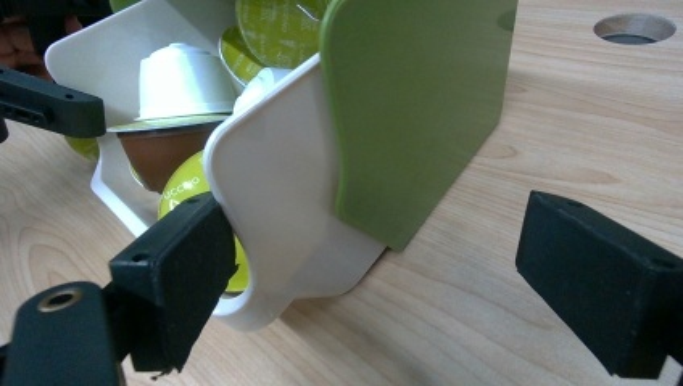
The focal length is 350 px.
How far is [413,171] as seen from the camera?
0.154 m

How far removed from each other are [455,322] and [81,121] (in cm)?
18.9

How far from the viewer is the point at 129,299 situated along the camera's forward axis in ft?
0.209

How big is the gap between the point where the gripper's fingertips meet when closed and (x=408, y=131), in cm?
4.6

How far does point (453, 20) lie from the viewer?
135 mm

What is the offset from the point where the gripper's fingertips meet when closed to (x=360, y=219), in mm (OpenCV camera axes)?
(-1, 2, 22)

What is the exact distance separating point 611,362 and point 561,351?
0.269 ft

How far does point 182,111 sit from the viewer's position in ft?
0.534

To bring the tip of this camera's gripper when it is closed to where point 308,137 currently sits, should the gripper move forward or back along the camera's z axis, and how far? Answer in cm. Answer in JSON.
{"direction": "back", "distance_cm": 1.9}

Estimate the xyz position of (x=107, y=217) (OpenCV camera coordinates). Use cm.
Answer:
(-16.9, 1.7, 25.1)

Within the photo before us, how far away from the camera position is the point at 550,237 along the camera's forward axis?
83mm

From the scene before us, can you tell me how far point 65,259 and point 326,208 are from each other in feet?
0.697

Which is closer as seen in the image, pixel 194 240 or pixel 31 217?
pixel 194 240

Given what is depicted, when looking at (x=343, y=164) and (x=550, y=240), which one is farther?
(x=343, y=164)

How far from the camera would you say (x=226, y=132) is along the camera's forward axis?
78 millimetres

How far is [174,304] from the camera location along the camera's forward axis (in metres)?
0.067

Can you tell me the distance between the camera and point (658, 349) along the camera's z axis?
0.209ft

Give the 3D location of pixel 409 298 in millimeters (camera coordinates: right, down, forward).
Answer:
(33, 49, 164)

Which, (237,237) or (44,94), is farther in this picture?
(44,94)

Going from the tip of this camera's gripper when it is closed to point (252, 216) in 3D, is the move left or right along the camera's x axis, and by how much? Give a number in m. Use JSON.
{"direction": "left", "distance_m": 0.032}

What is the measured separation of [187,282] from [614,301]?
0.276 feet

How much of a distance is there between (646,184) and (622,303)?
15.3 centimetres

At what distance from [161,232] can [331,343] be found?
109 mm

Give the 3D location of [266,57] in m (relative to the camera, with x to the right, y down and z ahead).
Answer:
(-0.036, -0.067, 0.170)

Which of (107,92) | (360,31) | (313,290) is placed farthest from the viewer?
(107,92)

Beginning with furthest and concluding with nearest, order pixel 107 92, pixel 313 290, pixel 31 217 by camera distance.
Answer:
pixel 31 217, pixel 107 92, pixel 313 290

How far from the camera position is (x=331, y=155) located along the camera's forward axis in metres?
0.109
